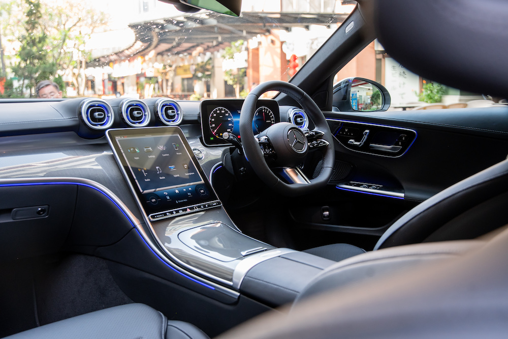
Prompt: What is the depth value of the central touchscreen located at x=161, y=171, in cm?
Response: That's 175.2 cm.

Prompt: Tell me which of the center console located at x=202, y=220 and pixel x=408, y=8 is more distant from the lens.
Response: The center console located at x=202, y=220 is farther.

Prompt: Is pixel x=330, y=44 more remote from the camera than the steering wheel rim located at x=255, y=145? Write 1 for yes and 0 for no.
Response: 1

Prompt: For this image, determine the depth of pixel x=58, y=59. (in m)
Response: Looks like 1.881 m.

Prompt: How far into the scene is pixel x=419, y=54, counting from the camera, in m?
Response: Depth: 0.756 m.

